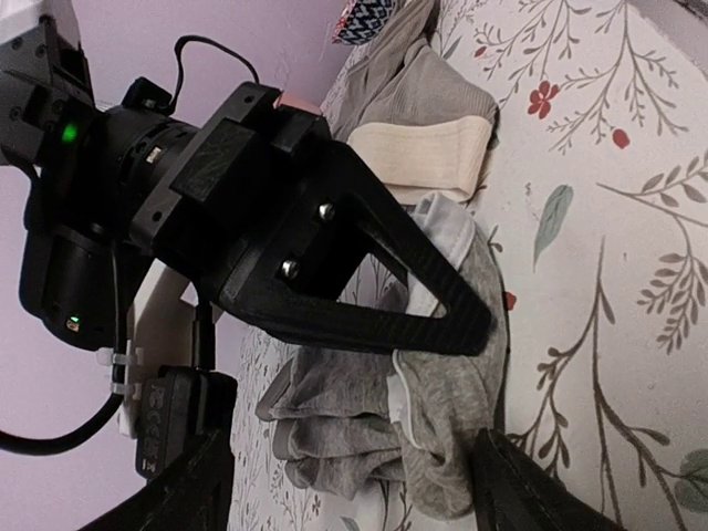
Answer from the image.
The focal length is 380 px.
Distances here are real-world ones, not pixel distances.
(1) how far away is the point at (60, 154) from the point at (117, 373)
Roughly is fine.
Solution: About 11 cm.
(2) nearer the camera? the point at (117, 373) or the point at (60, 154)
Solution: It looks like the point at (117, 373) is nearer.
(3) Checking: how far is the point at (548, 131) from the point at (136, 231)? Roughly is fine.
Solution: Looks like 15 cm.
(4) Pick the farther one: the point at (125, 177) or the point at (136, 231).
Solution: The point at (125, 177), by depth.
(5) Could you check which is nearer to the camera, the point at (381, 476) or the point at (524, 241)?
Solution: The point at (524, 241) sits closer.
